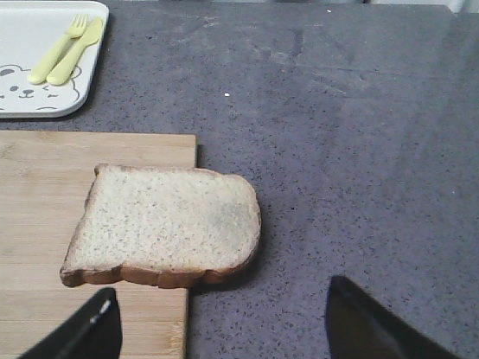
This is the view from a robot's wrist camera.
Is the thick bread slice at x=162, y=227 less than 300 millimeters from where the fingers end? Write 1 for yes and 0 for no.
1

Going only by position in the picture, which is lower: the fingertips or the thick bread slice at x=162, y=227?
the fingertips

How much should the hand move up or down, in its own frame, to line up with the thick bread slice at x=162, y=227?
61 millimeters down

